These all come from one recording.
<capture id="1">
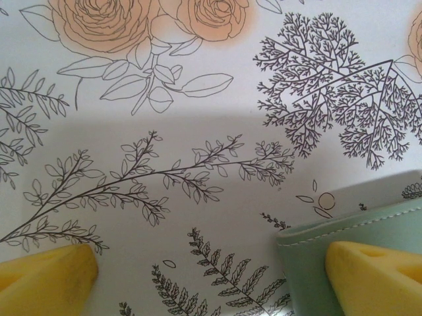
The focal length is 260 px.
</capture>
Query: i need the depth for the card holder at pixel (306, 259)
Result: Approx. 9.3 cm
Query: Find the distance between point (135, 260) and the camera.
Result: Approx. 9.6 cm
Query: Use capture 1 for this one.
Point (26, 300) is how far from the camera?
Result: Approx. 5.7 cm
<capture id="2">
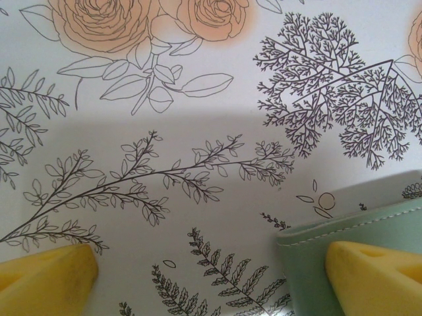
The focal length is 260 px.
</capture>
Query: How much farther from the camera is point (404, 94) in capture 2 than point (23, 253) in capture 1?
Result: 2.0 cm
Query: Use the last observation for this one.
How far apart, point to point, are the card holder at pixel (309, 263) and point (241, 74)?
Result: Approx. 7.7 cm
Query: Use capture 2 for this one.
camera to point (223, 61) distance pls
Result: Approx. 10.1 cm
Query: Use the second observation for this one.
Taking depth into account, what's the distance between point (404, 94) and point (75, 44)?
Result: Approx. 13.7 cm
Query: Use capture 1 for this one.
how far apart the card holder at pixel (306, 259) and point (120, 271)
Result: Approx. 6.9 cm
